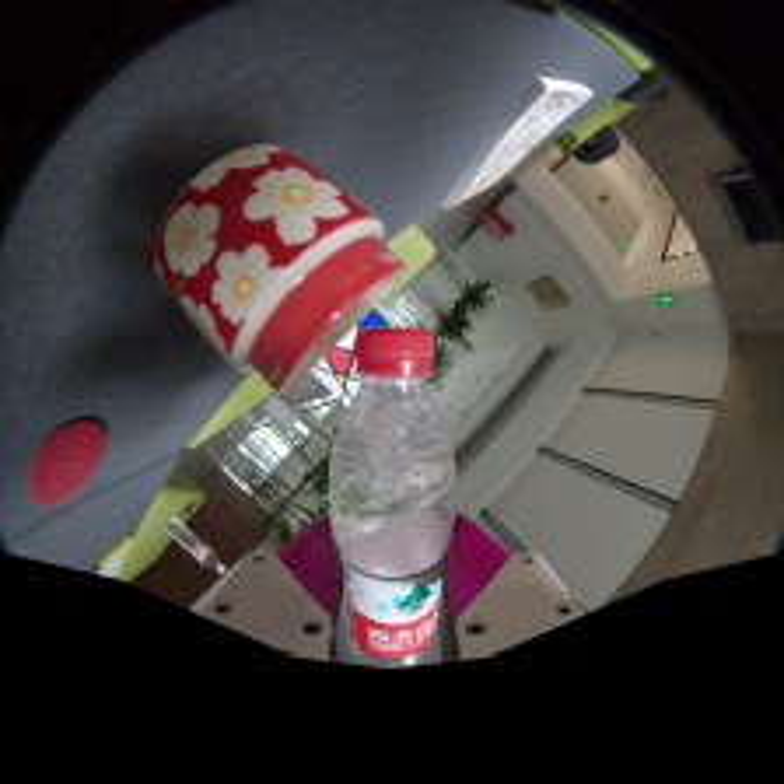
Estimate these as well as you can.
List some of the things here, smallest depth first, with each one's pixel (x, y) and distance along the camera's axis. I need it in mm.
1. red floral ceramic cup: [271, 260], 82 mm
2. green potted plant: [456, 320], 5923 mm

